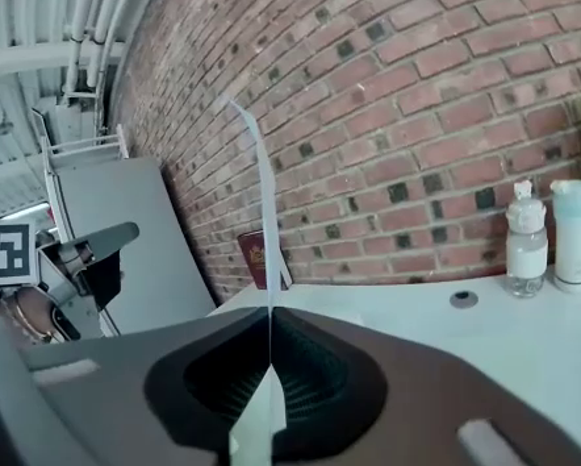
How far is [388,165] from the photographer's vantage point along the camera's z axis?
0.395 meters

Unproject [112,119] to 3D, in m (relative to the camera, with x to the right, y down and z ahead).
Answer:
(-1.855, -1.147, 1.388)

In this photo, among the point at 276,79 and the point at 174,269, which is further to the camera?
the point at 174,269

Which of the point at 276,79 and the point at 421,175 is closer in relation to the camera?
the point at 421,175

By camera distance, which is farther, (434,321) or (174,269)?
(174,269)

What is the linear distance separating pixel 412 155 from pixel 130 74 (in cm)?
177.1

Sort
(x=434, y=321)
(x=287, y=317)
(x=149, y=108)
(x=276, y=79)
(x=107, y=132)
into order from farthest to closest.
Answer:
(x=107, y=132) → (x=149, y=108) → (x=276, y=79) → (x=434, y=321) → (x=287, y=317)

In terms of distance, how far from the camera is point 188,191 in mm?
891

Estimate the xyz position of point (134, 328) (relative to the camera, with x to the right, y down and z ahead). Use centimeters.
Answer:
(-65.7, 43.3, 68.0)

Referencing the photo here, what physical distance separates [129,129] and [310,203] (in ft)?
5.310

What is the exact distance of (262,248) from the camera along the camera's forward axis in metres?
0.651

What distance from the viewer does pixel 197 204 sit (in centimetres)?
87.9

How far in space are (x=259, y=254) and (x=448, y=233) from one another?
21.28 inches

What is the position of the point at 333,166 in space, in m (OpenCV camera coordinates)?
(0.107, -0.161, 0.465)

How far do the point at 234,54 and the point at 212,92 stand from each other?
0.537ft

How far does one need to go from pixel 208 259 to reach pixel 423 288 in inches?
38.03

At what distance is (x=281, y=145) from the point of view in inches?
20.33

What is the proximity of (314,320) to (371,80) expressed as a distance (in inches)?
18.13

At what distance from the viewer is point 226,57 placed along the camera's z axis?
0.478 metres

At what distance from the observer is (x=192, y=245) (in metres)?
1.076

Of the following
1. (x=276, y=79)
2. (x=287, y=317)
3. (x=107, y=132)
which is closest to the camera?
(x=287, y=317)

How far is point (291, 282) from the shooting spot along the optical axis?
2.250 feet

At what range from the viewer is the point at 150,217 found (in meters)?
0.813
